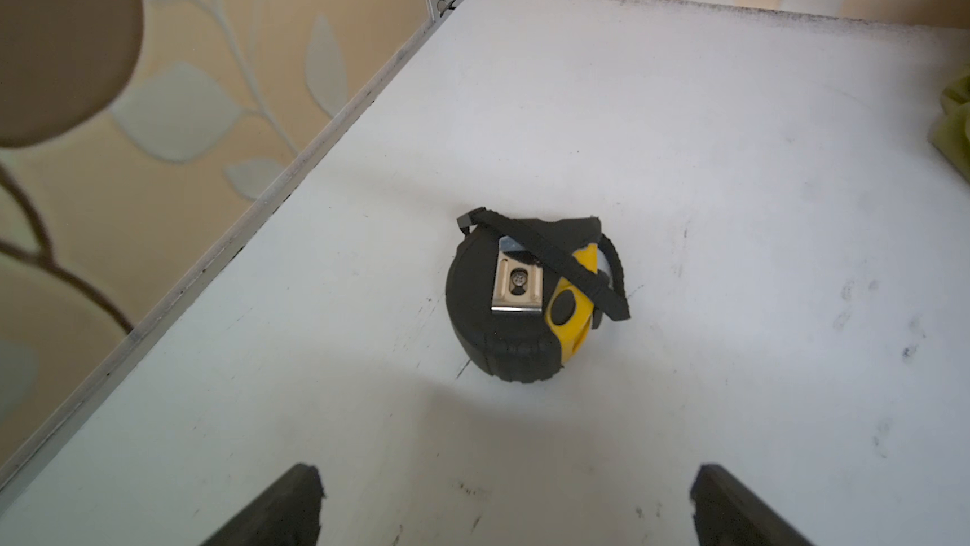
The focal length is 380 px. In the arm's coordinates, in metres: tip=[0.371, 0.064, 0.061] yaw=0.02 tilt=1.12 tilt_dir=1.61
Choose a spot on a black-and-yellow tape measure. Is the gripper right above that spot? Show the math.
Black-and-yellow tape measure: pixel (529, 292)
Going straight down, the gripper lands at: (510, 517)
Gap right in the image: about 0.009 m
Gap up in the image: about 0.065 m
Image right, in the arm's axes = (cos(yaw), sin(yaw)) = (cos(0.02), sin(0.02)) = (1.000, 0.020)
Image up, in the arm's axes = (-sin(yaw), cos(yaw)) = (-0.020, 1.000)
Move = gap right * image right + gap up * image up = 0.009 * (1.000, 0.020) + 0.065 * (-0.020, 1.000) = (0.008, 0.065) m
Target = tip + move = (0.371, 0.064) + (0.008, 0.065) = (0.379, 0.129) m
Distance to move = sqrt(0.008^2 + 0.065^2) = 0.065 m
Lined up (within 0.02 m)? 0.065 >= 0.02, so no
